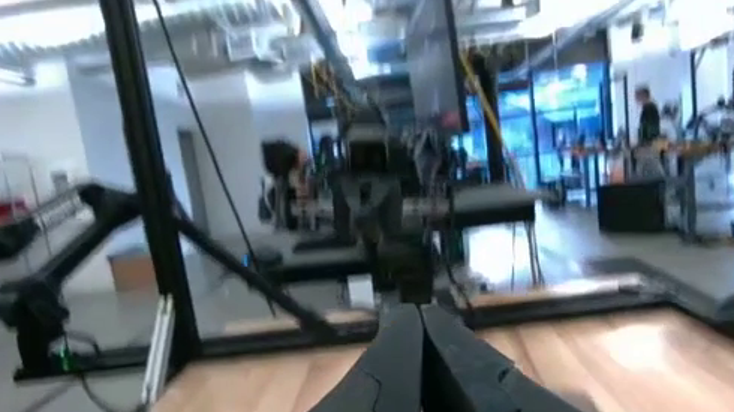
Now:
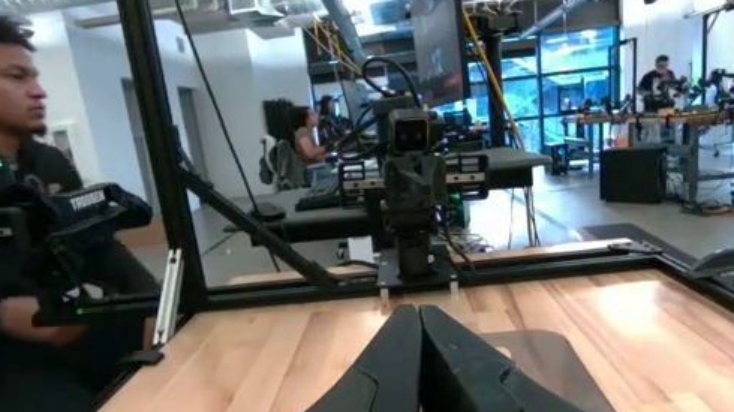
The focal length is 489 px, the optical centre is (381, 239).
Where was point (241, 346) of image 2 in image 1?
[235, 403]
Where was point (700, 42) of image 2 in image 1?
[688, 78]
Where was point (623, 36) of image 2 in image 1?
[613, 74]
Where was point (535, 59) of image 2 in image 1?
[528, 97]
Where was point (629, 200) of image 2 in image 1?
[629, 232]
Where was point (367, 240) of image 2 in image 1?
[368, 285]
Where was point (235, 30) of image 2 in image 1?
[234, 76]
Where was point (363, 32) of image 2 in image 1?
[360, 75]
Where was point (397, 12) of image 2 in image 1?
[393, 55]
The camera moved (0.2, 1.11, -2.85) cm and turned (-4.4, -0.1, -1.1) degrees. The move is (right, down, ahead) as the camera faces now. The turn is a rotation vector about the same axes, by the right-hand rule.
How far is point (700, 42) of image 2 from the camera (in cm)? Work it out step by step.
Match in image 1: (688, 78)
Lens distortion: small
Corrected for the turn = (688, 78) rotated by (4.4, 0.1, 1.1) degrees = (701, 41)
Parallax in x = 701 − 700 = 1 px, too small to triangulate
Depth by eye ≈ 496.6 cm
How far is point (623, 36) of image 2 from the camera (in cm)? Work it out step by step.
Match in image 1: (613, 74)
Lens distortion: small
Corrected for the turn = (613, 74) rotated by (4.4, 0.1, 1.1) degrees = (624, 36)
Parallax in x = 624 − 623 = 1 px, too small to triangulate
Depth by eye ≈ 508.4 cm
